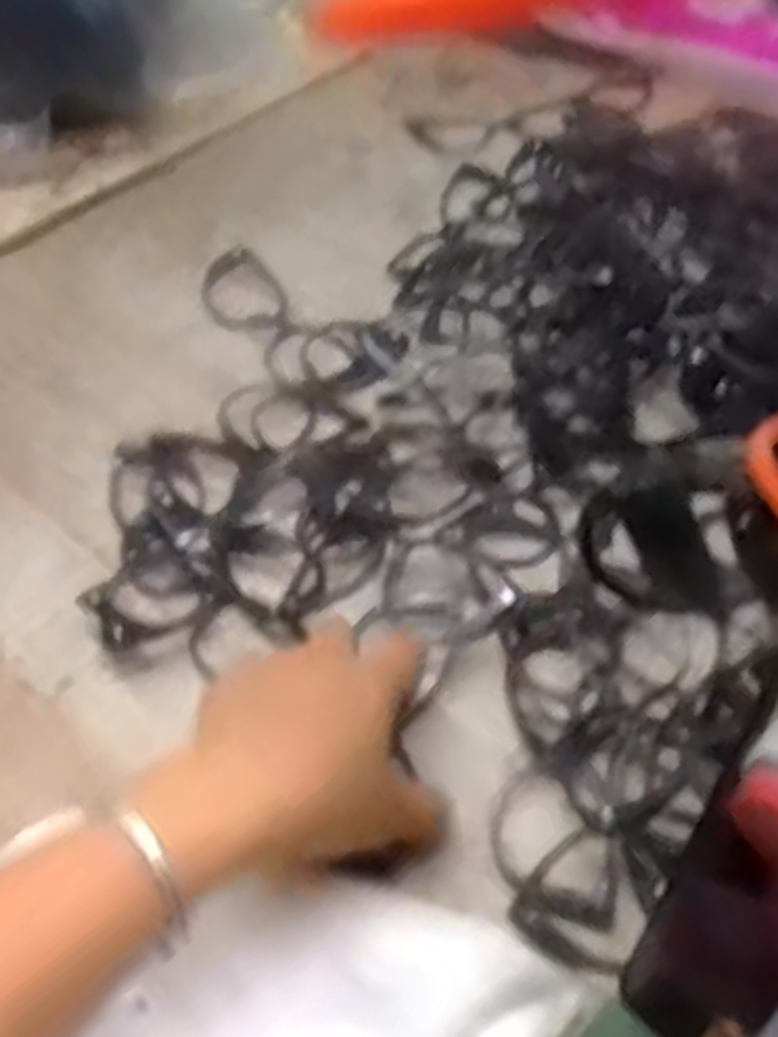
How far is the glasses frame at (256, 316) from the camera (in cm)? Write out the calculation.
Edges: (212, 260), (306, 373)
Physical size ≈ 10.4 cm
Size in pixels = √((306 − 212)² + (373 − 260)²) = 147 px
Focal length ≈ 1210 px
Distance = focal length × physical size ÷ size in pixels = 1210 × 10.4 ÷ 147 = 85.6 cm
